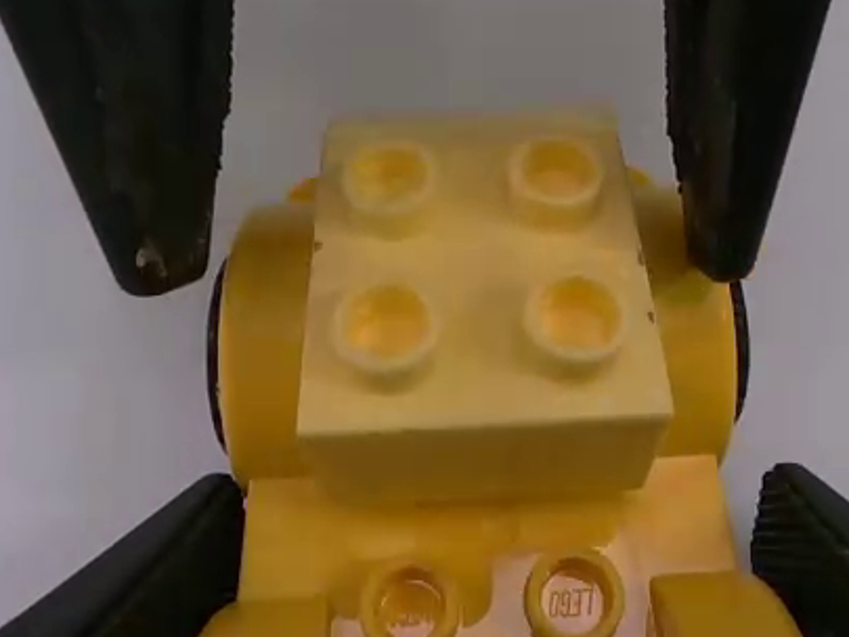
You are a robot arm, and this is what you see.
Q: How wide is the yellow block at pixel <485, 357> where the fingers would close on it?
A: Approximately 3.1 centimetres
